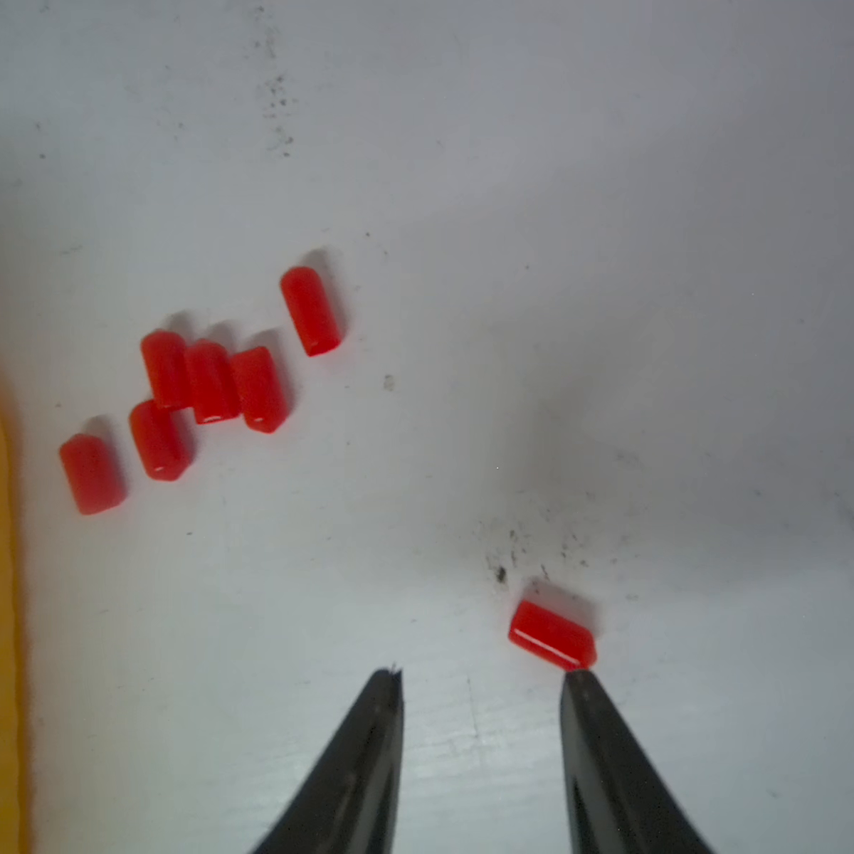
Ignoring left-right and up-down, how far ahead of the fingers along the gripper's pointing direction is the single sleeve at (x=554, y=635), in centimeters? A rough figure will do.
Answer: 3 cm forward.
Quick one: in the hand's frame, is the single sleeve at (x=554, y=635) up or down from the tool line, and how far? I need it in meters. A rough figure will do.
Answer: Shift 0.02 m down.
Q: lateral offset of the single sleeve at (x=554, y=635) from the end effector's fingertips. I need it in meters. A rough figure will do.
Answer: Just about 0.02 m to the right.
